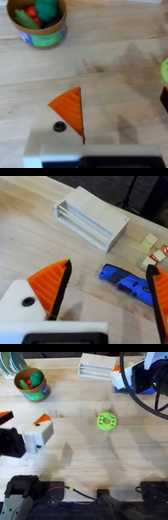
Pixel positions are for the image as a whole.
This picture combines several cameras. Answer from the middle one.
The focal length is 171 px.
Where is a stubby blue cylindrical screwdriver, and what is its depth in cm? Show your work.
Location: (124, 284)
Opposite edges: (124, 292), (133, 274)
Apparent span = sqrt((133 - 124)^2 + (292 - 274)^2) = 20 px
Actual span: about 5.0 cm
Depth = focal length * actual span / apparent span = 171 * 5.0 / 20 = 42.8 cm
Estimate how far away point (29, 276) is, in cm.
40.5
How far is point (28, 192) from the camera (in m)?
0.525
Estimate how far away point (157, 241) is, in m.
0.540
